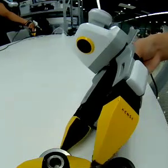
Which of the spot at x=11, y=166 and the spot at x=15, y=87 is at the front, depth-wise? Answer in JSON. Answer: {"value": "spot at x=11, y=166"}
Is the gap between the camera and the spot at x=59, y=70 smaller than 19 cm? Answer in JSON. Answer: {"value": false}
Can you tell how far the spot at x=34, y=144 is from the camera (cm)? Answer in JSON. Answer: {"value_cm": 13.6}
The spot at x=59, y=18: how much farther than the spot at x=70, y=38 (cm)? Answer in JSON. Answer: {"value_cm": 163.1}
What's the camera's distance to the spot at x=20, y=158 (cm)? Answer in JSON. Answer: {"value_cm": 11.3}
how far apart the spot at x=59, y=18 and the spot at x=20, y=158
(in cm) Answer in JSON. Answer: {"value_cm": 331.8}
